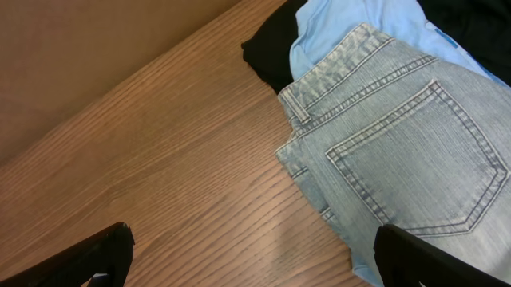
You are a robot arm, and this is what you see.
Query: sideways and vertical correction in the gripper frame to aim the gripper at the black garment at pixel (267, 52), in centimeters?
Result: It's 1.7 centimeters right and 3.8 centimeters up.
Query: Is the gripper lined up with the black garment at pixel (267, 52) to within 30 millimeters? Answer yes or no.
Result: no
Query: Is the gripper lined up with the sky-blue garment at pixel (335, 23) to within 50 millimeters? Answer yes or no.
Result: no
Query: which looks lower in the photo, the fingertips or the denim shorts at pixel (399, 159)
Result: In the photo, the fingertips appear lower than the denim shorts at pixel (399, 159).
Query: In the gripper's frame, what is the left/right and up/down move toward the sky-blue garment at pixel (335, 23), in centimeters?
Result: Move 9.7 centimeters right and 7.3 centimeters up.
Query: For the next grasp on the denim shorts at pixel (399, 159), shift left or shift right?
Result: Right.
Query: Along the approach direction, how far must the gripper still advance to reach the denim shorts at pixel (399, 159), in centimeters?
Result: About 15.3 centimeters.
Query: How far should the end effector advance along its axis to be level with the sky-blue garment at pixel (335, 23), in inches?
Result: It's 10.7 inches.
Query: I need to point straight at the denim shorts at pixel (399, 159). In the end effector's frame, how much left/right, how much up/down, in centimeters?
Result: Shift 14.3 centimeters right and 5.0 centimeters down.
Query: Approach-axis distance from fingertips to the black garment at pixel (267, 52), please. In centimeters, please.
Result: Still 28.7 centimeters.
